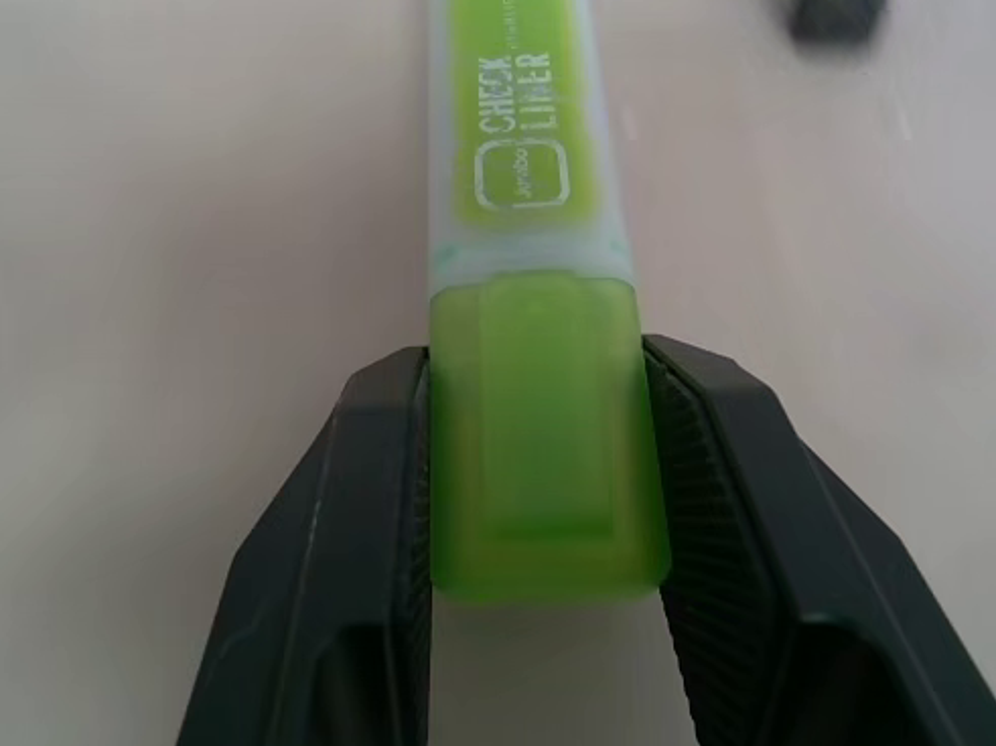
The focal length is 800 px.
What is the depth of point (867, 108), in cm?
14.6
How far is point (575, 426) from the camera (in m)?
0.082
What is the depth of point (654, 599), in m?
0.099
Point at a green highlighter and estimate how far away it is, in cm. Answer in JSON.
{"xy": [544, 465], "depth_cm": 8.0}
